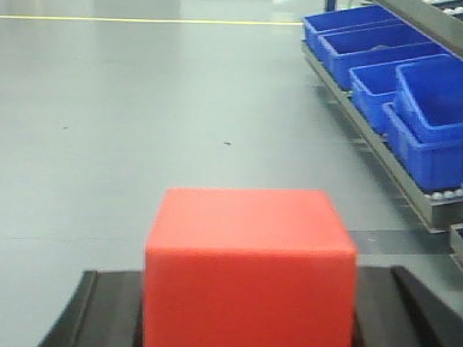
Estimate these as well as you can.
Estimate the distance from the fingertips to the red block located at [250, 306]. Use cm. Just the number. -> 1.1
